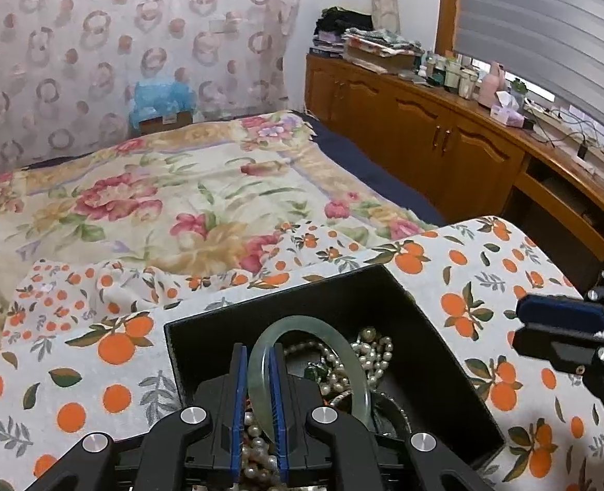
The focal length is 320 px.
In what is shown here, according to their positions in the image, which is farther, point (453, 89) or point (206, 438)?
point (453, 89)

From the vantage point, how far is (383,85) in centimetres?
148.2

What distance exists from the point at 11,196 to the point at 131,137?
3.300 ft

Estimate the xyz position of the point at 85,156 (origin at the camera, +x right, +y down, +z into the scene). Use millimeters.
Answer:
(-806, -365, 980)

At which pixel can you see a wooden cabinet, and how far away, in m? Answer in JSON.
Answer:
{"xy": [441, 127], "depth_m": 1.268}

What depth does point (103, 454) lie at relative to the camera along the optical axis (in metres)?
0.052

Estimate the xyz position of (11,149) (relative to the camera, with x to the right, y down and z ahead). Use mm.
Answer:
(-1613, -613, 1191)

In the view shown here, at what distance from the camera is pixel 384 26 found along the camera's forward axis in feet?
5.236

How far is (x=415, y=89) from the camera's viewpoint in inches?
51.64

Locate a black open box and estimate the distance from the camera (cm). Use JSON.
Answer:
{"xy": [428, 370], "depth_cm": 15.7}

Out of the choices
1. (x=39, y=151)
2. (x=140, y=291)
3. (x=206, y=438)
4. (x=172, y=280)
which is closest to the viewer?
(x=206, y=438)

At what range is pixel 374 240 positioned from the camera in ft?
2.398

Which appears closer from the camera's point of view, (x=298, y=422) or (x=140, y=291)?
(x=298, y=422)

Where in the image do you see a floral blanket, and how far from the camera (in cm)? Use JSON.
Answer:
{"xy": [182, 191], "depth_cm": 84.1}

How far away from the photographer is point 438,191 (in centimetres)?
138.6

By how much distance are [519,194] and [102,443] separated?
144.7cm

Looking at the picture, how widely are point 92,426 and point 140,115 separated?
5.889 ft

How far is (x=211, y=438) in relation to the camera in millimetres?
69

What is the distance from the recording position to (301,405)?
8.5 cm

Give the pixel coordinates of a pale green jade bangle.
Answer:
(311, 330)

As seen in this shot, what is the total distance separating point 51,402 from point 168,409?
0.083 m
